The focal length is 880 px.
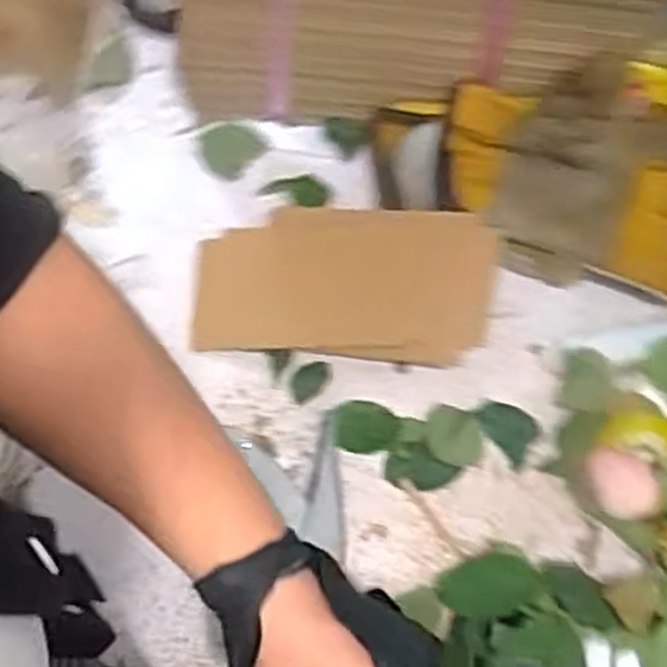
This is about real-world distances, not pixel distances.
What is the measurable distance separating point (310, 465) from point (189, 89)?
29.0 cm

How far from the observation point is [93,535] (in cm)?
50.3

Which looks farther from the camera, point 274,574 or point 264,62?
point 264,62

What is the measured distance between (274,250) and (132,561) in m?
0.22

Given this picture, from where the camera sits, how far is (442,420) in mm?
548

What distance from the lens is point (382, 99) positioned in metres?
0.61

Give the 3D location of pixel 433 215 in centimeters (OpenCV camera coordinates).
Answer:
(6.5, -7.5, 57.4)

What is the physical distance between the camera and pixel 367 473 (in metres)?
0.53

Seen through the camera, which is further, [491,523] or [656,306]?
[656,306]

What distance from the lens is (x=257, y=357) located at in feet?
1.86

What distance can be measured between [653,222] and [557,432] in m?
0.15

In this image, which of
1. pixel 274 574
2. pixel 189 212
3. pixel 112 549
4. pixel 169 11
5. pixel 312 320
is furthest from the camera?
pixel 169 11

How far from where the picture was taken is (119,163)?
64.0 cm

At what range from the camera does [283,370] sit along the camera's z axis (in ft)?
1.85

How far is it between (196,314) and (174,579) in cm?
17.5

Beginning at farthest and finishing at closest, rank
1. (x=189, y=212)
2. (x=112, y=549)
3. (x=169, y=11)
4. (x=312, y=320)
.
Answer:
1. (x=169, y=11)
2. (x=189, y=212)
3. (x=312, y=320)
4. (x=112, y=549)

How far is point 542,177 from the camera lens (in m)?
0.58

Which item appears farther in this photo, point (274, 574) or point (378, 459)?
point (378, 459)

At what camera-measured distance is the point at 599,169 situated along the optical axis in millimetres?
578

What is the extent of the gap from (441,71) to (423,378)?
20.2 centimetres

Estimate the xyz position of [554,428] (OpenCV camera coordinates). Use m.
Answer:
(0.140, 0.061, 0.548)

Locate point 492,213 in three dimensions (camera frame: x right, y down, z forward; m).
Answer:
(0.105, -0.078, 0.585)

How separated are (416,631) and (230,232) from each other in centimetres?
30.5
